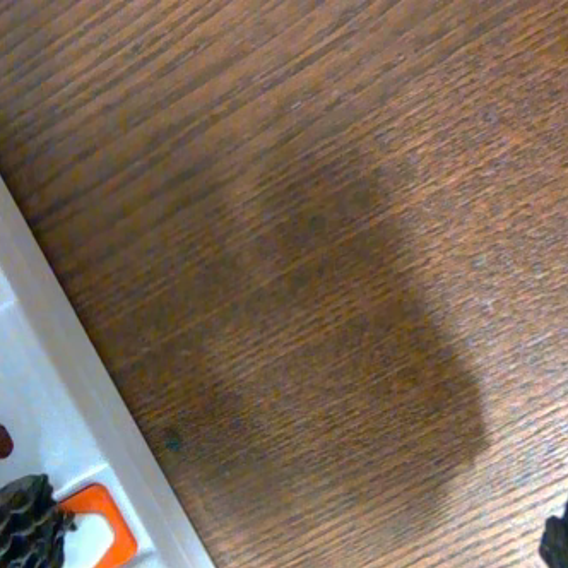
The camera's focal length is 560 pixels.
Measured against the claw, the orange switch near x=94, y=531 lies left.
Measured from the camera, the orange switch near x=94, y=531 is 100 mm away.
In the eye-in-hand camera, the up/down gap between the gripper's aim and the orange switch near x=94, y=531 is 8 mm down.
